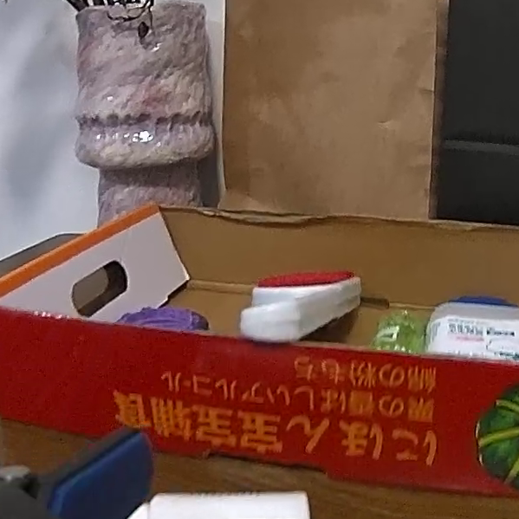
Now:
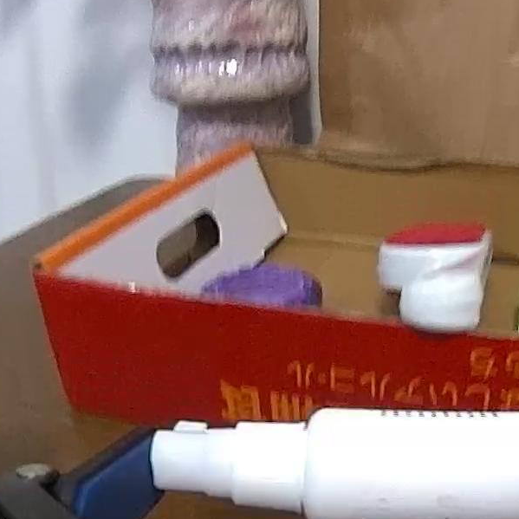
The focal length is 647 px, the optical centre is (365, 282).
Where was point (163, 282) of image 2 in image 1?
[79, 317]
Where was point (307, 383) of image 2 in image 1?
[177, 388]
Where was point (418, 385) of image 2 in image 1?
[261, 389]
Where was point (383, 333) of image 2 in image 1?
[229, 345]
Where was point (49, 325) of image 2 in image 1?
out of view
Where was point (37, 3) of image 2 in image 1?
out of view
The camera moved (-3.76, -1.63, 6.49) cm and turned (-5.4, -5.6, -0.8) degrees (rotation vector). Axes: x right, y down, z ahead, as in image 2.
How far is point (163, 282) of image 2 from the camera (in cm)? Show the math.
In image 1: (79, 317)
Lens distortion: too large to triangulate
Estimated depth ≈ 32.4 cm
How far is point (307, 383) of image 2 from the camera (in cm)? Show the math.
In image 1: (177, 388)
Lens distortion: too large to triangulate
Estimated depth ≈ 22.8 cm
